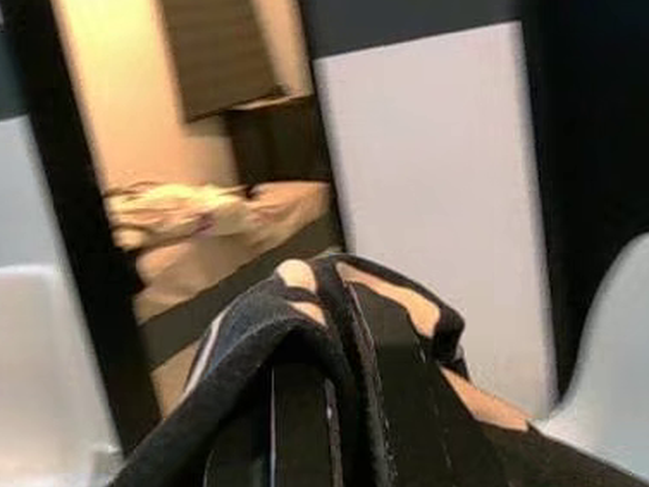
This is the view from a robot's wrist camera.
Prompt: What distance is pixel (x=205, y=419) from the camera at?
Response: 7.9 centimeters

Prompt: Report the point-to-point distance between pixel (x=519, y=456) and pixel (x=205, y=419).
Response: 3.9 centimeters

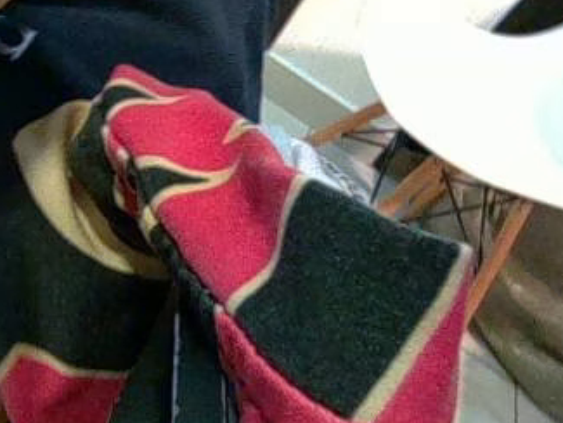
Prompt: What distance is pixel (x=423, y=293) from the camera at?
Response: 6.8 centimeters

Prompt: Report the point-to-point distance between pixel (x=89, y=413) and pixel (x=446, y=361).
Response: 6.4 centimeters

